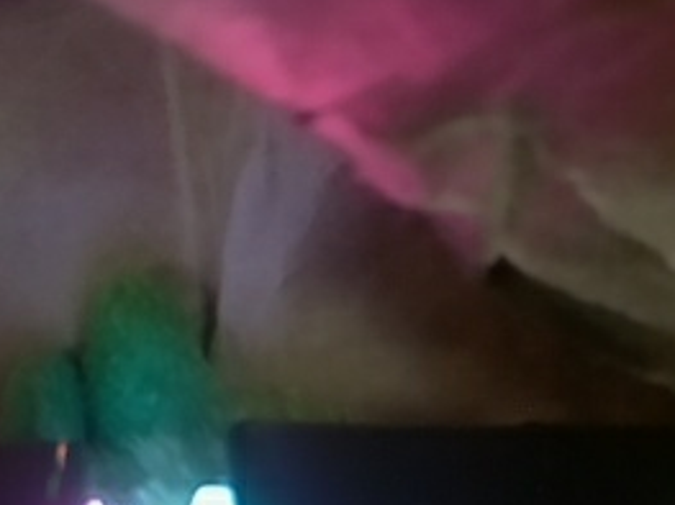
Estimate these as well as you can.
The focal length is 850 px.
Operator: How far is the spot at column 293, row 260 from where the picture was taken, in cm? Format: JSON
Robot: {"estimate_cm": 8.1}
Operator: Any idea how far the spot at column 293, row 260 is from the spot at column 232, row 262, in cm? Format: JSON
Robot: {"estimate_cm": 0.6}
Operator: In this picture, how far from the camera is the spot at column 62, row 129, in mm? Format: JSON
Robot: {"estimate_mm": 74}
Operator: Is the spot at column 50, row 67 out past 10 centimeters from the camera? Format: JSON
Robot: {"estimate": false}
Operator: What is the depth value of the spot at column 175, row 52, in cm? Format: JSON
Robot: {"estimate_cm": 7.6}
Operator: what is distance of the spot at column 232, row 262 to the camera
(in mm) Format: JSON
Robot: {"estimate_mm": 80}
